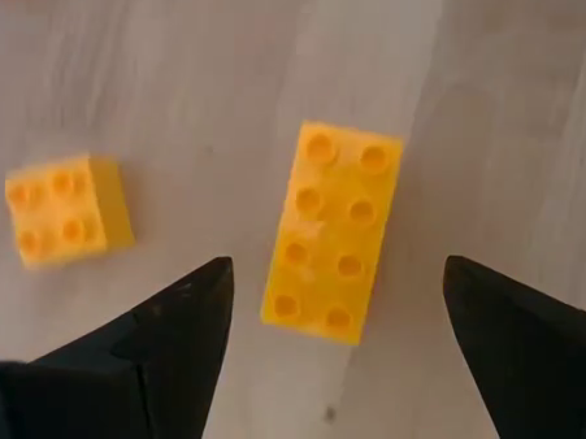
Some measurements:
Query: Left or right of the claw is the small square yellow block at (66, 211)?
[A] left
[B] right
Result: [A]
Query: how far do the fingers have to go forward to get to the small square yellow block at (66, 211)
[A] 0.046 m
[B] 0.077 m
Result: [A]
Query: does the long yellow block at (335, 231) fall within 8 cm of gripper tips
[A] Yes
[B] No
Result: [A]
